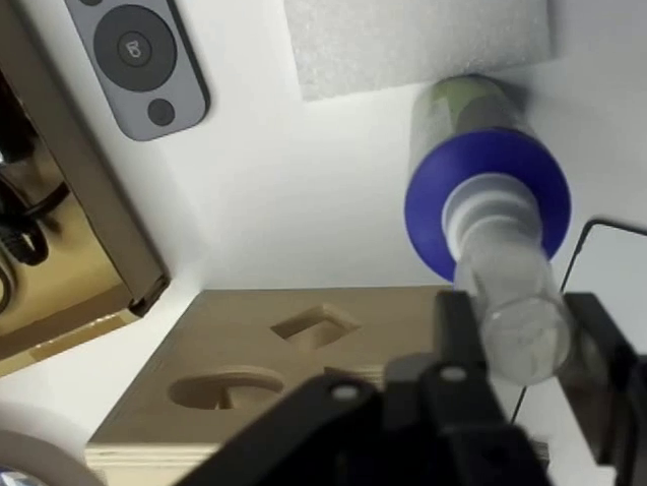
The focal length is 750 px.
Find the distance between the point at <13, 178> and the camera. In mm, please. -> Approx. 386 mm
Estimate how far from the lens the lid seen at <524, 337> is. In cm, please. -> Approx. 15.3 cm
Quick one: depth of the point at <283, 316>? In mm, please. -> Approx. 363 mm
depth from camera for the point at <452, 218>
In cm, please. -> Approx. 20.5 cm
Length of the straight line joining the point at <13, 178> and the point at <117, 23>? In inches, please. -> Approx. 3.8 in
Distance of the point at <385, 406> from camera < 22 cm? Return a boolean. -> True
